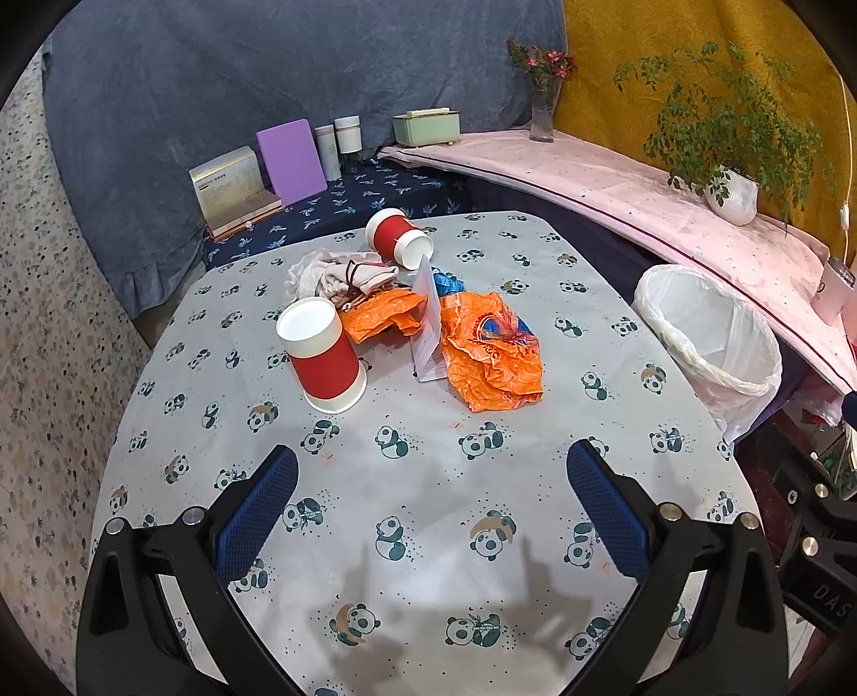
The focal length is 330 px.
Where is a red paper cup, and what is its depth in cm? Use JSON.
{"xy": [331, 375], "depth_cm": 26.1}
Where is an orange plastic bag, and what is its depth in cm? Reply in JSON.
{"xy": [489, 349], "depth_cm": 27.1}
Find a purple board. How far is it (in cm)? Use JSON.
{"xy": [290, 156], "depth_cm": 74.8}
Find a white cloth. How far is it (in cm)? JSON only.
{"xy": [337, 276], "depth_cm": 33.1}
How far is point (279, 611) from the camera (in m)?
0.158
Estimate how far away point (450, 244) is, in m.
0.481
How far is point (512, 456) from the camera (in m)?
0.242
